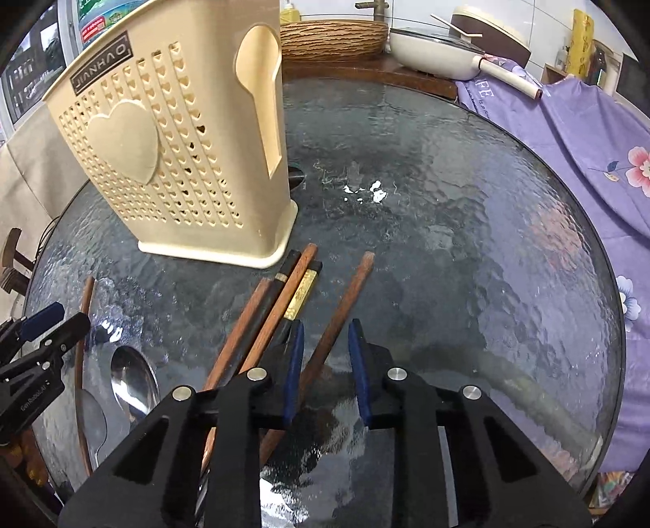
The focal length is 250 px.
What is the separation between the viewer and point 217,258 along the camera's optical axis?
0.16 m

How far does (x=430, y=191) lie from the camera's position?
19.8 cm

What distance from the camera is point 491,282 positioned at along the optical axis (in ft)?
0.47

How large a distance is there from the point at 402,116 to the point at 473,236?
0.23m

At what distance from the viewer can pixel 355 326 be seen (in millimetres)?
112

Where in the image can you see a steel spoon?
[132,378]

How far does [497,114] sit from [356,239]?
23.78 inches

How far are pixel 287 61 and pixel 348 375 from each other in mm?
819

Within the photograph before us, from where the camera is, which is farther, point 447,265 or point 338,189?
point 338,189

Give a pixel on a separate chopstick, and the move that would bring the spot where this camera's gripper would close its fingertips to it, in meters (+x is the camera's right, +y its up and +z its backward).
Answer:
(345,300), offset (0.011, 0.014, -0.013)

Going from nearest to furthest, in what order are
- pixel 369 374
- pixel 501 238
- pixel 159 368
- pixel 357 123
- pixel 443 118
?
1. pixel 369 374
2. pixel 159 368
3. pixel 501 238
4. pixel 357 123
5. pixel 443 118

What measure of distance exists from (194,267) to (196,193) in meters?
0.07

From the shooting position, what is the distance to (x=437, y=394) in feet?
0.22

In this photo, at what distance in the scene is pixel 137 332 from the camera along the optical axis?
0.426 ft

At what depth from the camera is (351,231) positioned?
17.2 centimetres

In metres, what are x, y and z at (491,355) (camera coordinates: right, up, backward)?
(0.099, -0.056, -0.117)

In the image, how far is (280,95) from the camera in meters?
0.11

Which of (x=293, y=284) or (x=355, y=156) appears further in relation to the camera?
(x=355, y=156)

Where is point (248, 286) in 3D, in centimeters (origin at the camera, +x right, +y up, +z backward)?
(-4.7, -1.5, -15.0)
